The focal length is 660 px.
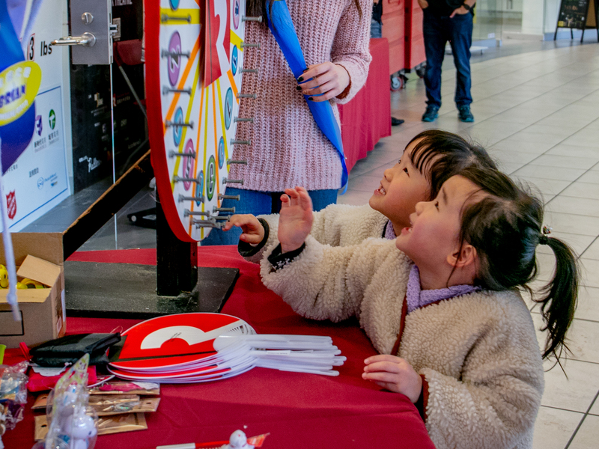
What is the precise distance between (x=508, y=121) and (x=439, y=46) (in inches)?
36.0

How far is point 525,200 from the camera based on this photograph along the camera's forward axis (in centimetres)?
102

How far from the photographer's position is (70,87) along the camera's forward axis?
344 cm

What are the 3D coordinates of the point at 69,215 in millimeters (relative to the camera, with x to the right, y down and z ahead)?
(-1184, -48, 3420)

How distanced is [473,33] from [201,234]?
10253 mm

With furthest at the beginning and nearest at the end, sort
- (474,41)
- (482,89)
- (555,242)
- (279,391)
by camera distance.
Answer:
(474,41) → (482,89) → (555,242) → (279,391)

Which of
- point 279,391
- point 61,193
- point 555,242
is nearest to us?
point 279,391

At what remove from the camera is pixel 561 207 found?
3.76m

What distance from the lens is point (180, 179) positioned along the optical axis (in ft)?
2.76

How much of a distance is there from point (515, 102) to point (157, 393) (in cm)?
649

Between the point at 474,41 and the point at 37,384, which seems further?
the point at 474,41

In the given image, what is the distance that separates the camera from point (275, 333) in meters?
1.03

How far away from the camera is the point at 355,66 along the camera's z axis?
152cm

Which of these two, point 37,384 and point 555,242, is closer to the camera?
point 37,384

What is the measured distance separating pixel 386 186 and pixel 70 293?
583 millimetres

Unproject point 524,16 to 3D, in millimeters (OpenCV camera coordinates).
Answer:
(4098, -3798, 11925)

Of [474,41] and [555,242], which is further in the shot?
[474,41]

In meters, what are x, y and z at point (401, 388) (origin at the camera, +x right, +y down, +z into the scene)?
(0.13, 0.22, 0.87)

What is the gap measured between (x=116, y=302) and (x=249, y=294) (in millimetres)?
231

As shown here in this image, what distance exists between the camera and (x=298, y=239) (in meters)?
1.09

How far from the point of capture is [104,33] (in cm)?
107

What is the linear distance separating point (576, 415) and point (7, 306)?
1.70 metres

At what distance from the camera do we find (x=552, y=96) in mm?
6929
